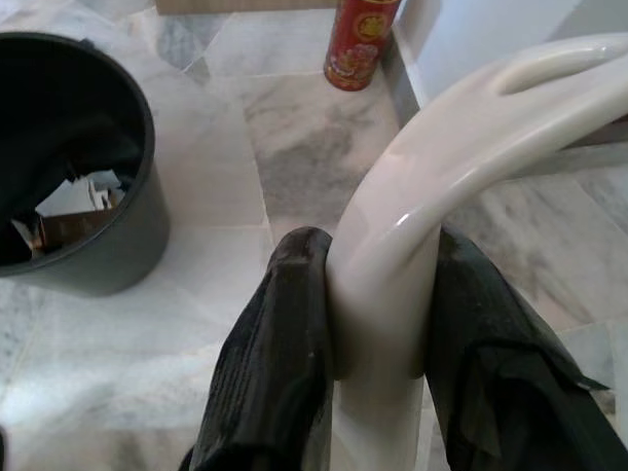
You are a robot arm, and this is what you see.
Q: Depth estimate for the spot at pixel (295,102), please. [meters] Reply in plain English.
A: The spot at pixel (295,102) has a depth from the camera of 0.837 meters.
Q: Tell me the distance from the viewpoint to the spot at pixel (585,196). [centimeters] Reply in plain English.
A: In camera coordinates, the spot at pixel (585,196) has a depth of 87.4 centimeters.
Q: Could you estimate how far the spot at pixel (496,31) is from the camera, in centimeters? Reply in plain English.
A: The estimated depth of the spot at pixel (496,31) from the camera is 56.5 centimeters.
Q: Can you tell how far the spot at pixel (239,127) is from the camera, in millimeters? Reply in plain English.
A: Along the camera's viewing axis, the spot at pixel (239,127) is 799 millimeters out.
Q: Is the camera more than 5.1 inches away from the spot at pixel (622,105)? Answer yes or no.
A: No.
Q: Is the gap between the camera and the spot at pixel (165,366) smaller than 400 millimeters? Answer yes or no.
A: No.
